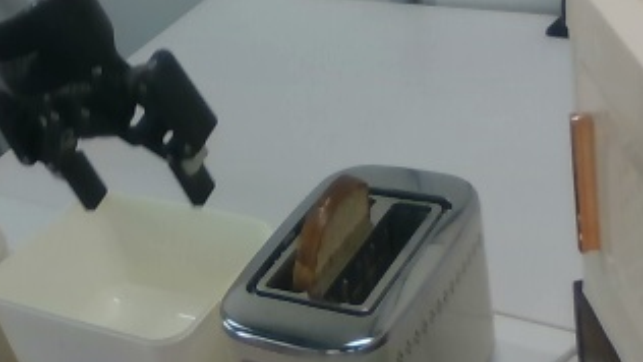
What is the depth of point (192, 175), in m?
0.752
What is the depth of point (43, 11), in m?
0.688
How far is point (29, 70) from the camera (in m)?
0.700
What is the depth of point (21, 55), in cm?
69.5
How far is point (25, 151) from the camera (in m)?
0.802
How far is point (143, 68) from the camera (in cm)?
71.1
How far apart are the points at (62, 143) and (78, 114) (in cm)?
4.3
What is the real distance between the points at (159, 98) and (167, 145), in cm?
3.9
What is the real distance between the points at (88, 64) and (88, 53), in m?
0.006
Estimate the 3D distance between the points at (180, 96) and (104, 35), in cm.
5.6
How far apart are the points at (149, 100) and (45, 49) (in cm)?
6.6
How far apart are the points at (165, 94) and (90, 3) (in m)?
0.068
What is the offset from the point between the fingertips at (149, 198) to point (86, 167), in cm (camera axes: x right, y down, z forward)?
-4.2, -2.1, 1.7
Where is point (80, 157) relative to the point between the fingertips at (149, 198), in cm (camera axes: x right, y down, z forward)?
-4.6, -2.7, 1.2
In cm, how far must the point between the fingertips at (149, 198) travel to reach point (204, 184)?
5.8
